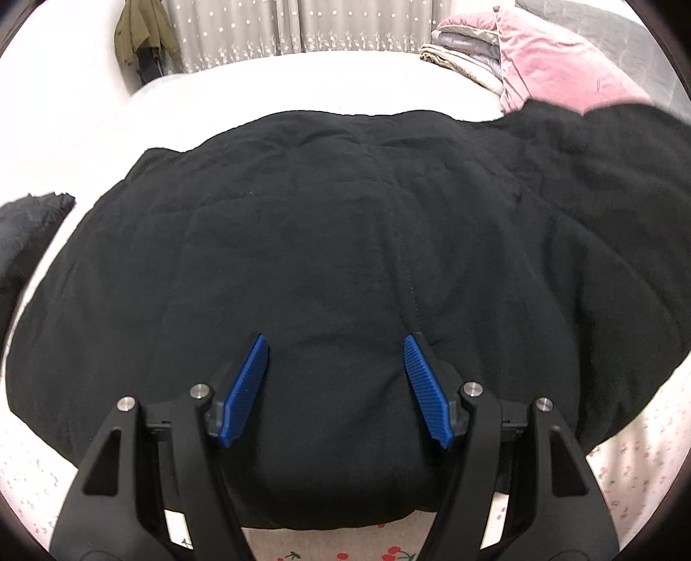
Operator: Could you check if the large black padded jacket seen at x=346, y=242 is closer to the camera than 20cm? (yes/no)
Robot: yes
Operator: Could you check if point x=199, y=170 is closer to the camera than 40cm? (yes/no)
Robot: yes
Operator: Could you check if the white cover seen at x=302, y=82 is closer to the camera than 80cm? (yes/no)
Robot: yes
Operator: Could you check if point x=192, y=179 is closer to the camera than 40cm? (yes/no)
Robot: yes
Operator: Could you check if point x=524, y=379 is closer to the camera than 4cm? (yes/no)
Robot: no
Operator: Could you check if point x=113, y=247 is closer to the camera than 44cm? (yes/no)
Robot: yes
